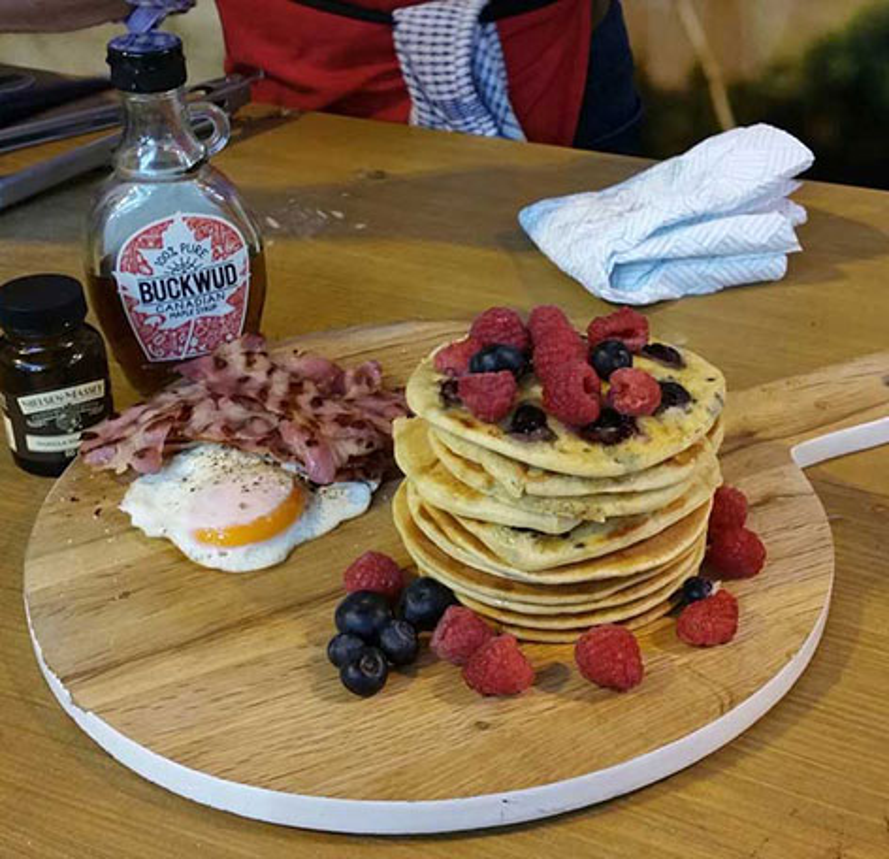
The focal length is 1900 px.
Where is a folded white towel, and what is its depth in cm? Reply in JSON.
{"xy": [680, 219], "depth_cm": 100.0}
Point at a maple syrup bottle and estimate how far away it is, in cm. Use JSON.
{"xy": [170, 225], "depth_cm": 83.5}
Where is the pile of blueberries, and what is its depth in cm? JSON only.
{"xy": [383, 632], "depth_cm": 71.7}
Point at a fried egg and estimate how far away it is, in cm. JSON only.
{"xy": [238, 507], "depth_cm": 78.2}
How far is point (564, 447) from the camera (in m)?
0.70
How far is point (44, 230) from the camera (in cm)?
109.6
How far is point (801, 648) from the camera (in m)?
0.72
